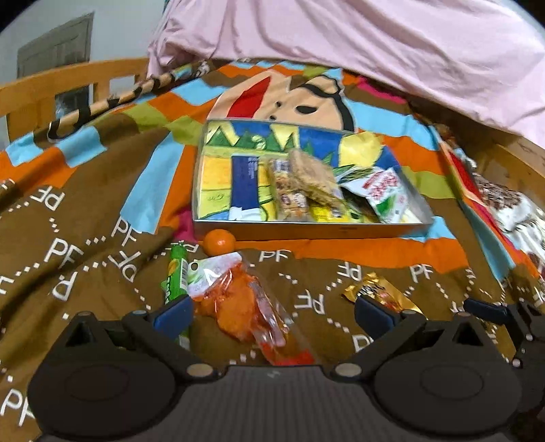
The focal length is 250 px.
- does the camera sit more than 0.4 metres from the spot at [292, 242]
Return a boolean.
= False
- does the camera sit more than 1 metre from the spot at [396, 41]
Return a boolean.
= False
- does the camera sit more than 0.09 metres from the spot at [291, 343]
Return a boolean.
= True
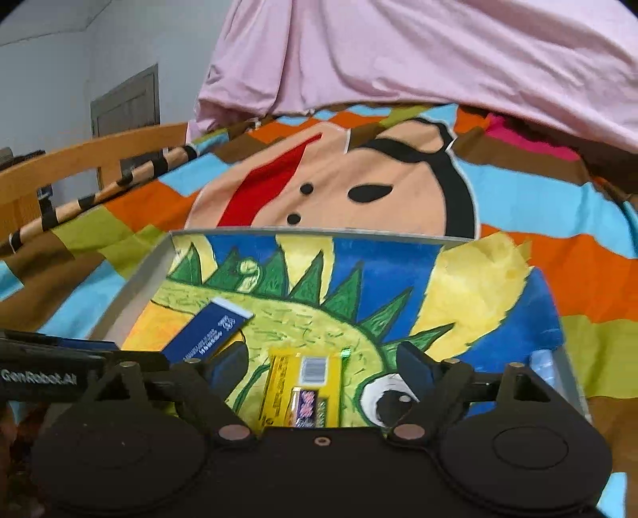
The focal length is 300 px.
- does the camera sit more than 0.27 metres from the spot at [350, 132]
Return a boolean.
= True
- does the camera sit more than 0.1 metres from the spot at [206, 315]
Return a boolean.
= True
- does the camera sit more than 0.2 metres from the spot at [335, 159]
Return a boolean.
= True
